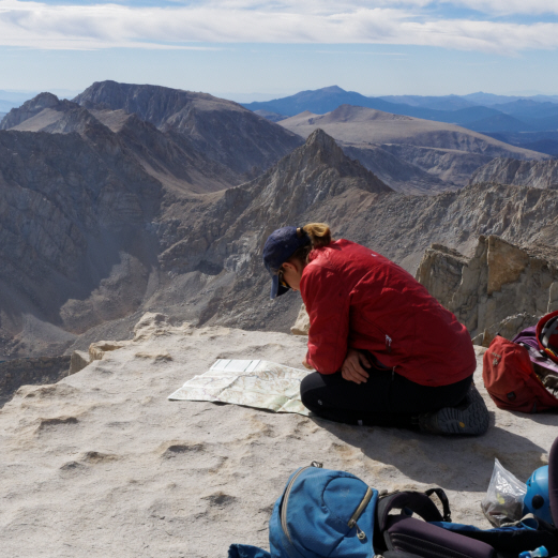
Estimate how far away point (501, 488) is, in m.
3.320
